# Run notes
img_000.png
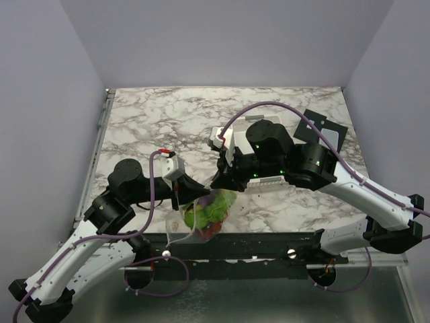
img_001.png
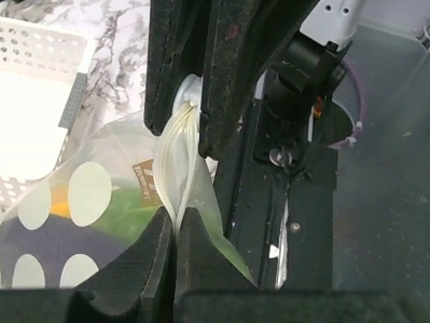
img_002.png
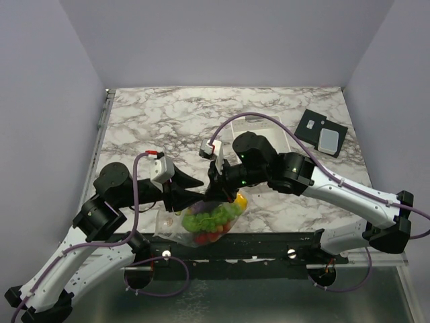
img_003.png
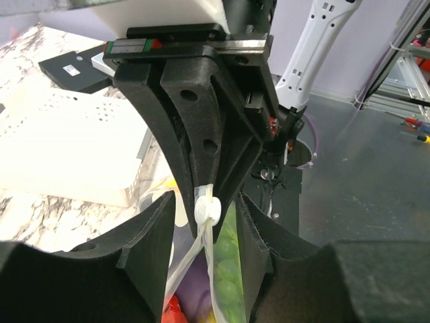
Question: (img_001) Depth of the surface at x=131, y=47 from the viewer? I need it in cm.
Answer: 62.2 cm

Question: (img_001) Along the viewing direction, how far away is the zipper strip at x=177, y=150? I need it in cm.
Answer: 12.7 cm

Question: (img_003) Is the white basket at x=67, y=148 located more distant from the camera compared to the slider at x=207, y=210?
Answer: yes

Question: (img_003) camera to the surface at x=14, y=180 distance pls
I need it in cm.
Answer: 44.1 cm

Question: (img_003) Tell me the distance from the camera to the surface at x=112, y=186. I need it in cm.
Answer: 42.4 cm

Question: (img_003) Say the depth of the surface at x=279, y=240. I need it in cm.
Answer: 8.0 cm

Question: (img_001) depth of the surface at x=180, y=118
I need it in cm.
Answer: 12.2 cm

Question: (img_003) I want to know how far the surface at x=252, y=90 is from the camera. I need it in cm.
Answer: 14.7 cm

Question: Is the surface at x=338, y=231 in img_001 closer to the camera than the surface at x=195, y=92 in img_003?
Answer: no

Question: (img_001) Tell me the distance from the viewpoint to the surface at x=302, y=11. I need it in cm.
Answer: 13.0 cm

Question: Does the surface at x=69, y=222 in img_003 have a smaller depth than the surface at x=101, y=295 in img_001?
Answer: no

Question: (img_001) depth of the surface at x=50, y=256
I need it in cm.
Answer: 19.9 cm

